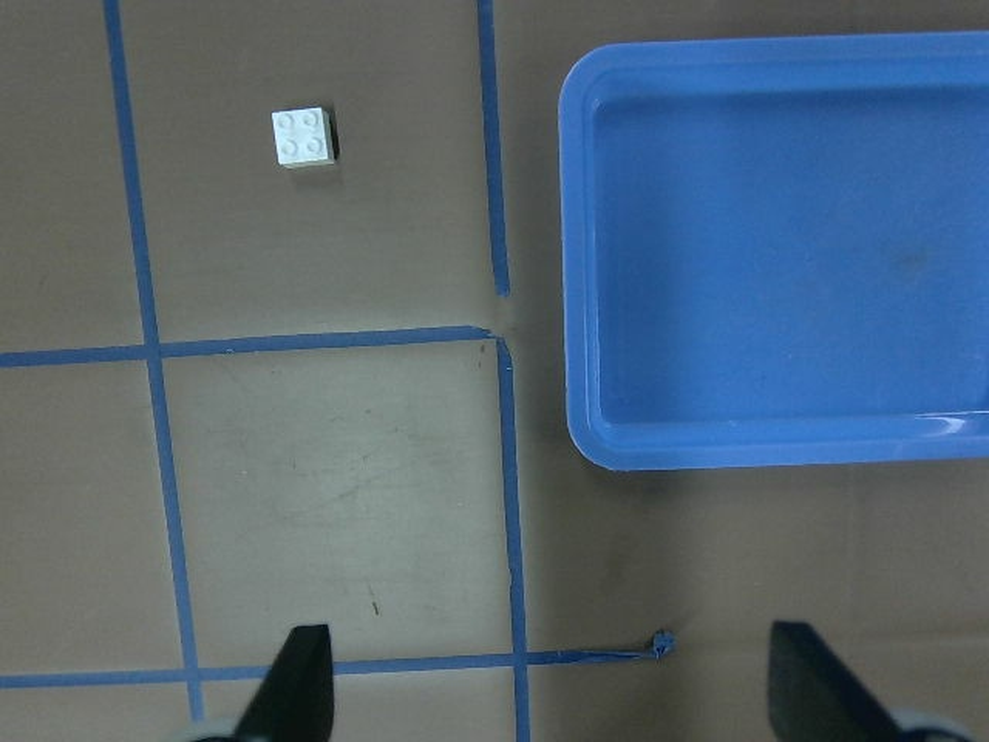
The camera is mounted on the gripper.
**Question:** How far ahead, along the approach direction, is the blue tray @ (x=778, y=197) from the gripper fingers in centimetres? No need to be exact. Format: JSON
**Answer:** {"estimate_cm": 33}

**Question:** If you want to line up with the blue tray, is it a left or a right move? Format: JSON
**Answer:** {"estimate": "right"}

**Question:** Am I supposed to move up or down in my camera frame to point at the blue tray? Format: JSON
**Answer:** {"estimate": "up"}

